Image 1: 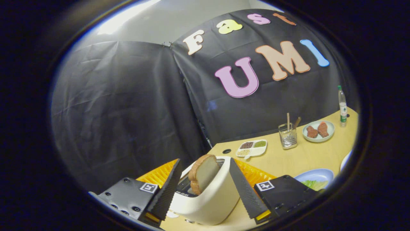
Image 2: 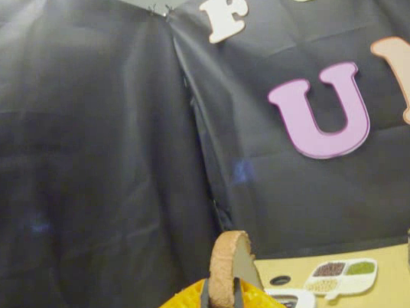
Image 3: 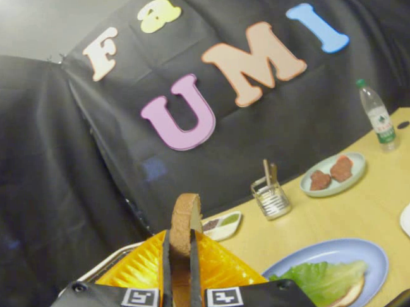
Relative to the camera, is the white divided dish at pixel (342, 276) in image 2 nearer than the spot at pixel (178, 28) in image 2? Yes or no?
yes
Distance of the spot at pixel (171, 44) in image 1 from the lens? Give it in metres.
The spot at pixel (171, 44) in image 1 has a depth from the camera of 0.966 meters.
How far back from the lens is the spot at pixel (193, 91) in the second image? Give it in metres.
From where the picture was taken, the spot at pixel (193, 91) in the second image is about 1.069 meters away.
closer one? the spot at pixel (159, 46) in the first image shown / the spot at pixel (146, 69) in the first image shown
Of the spot at pixel (159, 46) in the first image shown and the spot at pixel (146, 69) in the first image shown, the one in front from the camera's view is the spot at pixel (146, 69) in the first image shown.
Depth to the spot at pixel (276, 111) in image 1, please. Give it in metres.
From the lens, the spot at pixel (276, 111) in image 1 is about 0.638 meters away.
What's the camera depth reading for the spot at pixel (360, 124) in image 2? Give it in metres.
The photo places the spot at pixel (360, 124) in image 2 at a depth of 0.672 meters.
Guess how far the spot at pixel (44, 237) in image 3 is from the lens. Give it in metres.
Judging by eye, the spot at pixel (44, 237) in image 3 is 0.503 meters from the camera.
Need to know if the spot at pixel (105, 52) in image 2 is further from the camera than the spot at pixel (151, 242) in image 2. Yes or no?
yes
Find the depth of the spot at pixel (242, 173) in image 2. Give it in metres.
The distance between the camera and the spot at pixel (242, 173) in image 2 comes out to 0.919 meters.
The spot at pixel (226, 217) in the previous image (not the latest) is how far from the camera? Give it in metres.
The estimated depth of the spot at pixel (226, 217) in the previous image (not the latest) from the camera is 0.933 meters.
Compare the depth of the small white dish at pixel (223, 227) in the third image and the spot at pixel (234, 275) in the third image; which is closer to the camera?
Weighing the small white dish at pixel (223, 227) in the third image against the spot at pixel (234, 275) in the third image for camera distance, the nearer is the spot at pixel (234, 275) in the third image.
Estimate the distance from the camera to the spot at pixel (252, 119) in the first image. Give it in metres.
The spot at pixel (252, 119) in the first image appears at a camera distance of 0.753 meters.
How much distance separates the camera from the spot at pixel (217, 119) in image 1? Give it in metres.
The scene depth at the spot at pixel (217, 119) in image 1 is 0.909 meters.
